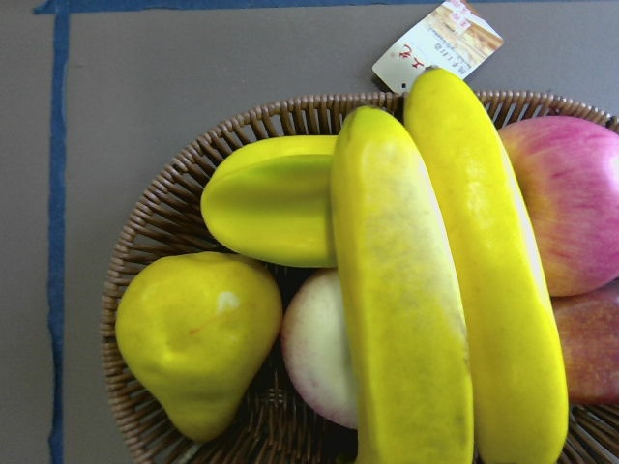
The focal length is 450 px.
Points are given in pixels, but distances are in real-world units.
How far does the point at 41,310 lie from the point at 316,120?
0.194 m

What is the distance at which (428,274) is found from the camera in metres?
0.152

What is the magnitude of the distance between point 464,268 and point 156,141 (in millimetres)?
194

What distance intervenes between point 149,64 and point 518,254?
229 mm

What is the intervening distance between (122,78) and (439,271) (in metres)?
0.220

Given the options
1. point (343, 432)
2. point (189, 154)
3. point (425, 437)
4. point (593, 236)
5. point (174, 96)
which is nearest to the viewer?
point (425, 437)

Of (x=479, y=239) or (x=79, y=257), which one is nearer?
(x=479, y=239)

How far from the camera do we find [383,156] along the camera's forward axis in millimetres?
160

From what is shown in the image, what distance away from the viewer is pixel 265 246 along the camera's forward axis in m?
0.195

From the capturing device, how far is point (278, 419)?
0.248 m

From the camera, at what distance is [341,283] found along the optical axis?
15.7 centimetres

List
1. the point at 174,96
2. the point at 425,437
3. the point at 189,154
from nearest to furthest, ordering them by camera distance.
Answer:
the point at 425,437 → the point at 189,154 → the point at 174,96

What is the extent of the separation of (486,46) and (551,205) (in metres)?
0.131

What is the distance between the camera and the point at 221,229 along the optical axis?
0.201 metres

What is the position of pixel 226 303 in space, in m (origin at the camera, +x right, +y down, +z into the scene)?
(-0.034, 0.029, 0.181)

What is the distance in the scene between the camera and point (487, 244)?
15.7 cm

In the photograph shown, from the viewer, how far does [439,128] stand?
176 mm

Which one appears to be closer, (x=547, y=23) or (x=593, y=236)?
(x=593, y=236)

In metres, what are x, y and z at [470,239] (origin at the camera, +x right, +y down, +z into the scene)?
(0.056, 0.003, 0.158)

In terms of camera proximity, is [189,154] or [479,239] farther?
[189,154]

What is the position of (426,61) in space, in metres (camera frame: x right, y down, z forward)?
(0.066, -0.097, 0.257)

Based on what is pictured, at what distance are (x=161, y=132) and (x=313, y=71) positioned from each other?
0.322ft

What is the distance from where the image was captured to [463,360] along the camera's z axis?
0.151 m
